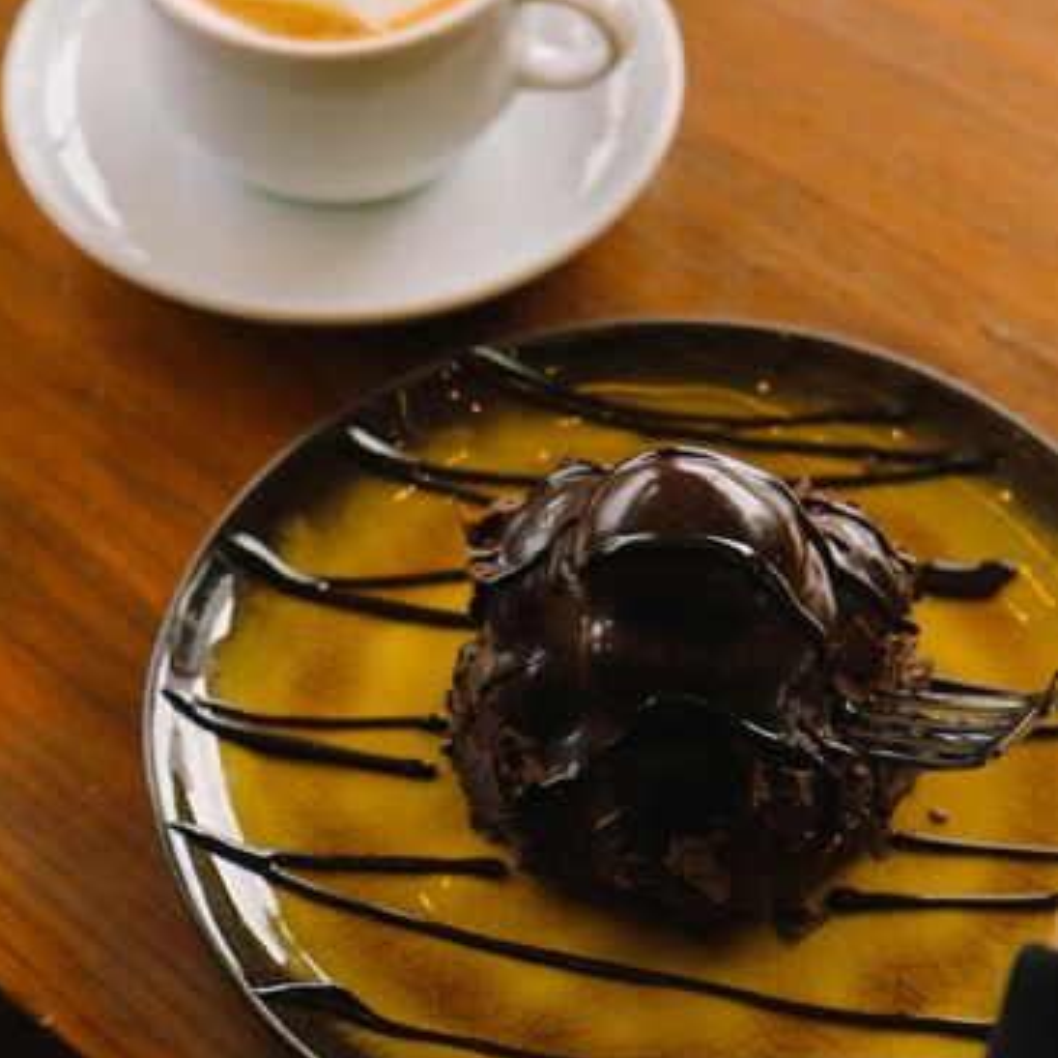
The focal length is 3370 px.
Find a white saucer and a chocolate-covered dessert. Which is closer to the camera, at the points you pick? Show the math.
White saucer: at (302, 244), depth ≈ 76.9 cm
Chocolate-covered dessert: at (682, 682), depth ≈ 61.8 cm
Comparison: 61.8 < 76.9
Closer to the camera: chocolate-covered dessert
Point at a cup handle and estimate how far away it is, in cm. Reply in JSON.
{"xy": [584, 1], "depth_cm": 75.7}
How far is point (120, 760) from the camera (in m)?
0.700
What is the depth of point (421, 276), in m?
0.760
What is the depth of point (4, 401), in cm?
76.0
